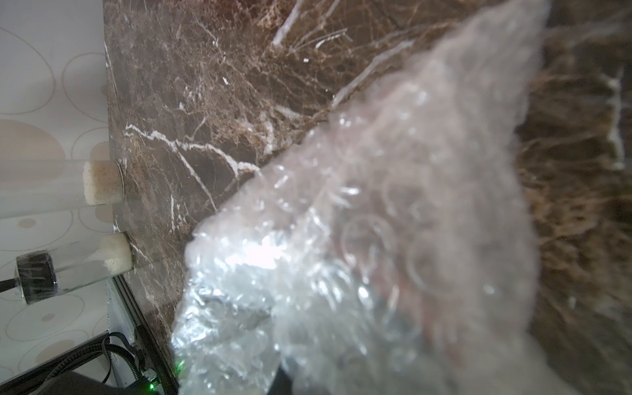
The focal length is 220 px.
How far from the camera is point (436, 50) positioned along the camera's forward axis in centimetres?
8.2

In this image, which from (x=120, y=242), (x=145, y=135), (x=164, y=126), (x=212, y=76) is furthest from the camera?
(x=120, y=242)

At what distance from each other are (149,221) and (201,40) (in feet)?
0.739

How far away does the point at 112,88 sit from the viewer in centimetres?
30.6

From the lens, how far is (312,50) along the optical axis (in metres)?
0.113

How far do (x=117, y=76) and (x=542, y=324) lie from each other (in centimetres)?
43.6

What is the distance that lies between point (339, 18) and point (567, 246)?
0.390 feet

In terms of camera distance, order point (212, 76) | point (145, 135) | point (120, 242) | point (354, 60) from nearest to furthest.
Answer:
point (354, 60) → point (212, 76) → point (145, 135) → point (120, 242)

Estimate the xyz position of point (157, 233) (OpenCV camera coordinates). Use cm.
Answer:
(-19.6, 4.4, 27.6)

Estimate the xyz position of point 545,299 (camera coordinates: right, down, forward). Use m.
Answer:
(0.078, 0.032, 0.074)

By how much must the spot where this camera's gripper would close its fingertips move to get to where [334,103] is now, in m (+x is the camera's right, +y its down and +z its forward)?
(0.009, -0.094, 0.015)

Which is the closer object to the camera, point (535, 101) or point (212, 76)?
point (535, 101)

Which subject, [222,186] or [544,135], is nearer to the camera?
[544,135]

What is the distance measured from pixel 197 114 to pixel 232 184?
0.222 feet

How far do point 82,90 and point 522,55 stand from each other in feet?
1.727

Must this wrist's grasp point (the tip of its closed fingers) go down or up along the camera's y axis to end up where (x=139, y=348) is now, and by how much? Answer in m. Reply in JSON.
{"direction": "down", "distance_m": 0.182}

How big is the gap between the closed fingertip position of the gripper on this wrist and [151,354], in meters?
0.398

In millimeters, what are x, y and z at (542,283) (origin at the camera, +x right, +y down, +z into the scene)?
(77, 27, 74)

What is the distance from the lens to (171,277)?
10.60 inches

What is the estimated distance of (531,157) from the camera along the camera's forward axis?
0.072 meters

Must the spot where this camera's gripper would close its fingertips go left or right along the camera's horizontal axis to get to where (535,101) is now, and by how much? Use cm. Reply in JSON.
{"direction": "right", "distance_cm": 6.9}

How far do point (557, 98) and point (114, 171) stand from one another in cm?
45.2

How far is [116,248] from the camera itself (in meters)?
0.351

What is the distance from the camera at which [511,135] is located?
0.073 metres

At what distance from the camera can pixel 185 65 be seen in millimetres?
186

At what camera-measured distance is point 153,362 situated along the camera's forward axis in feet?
1.105

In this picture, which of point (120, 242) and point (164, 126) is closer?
point (164, 126)
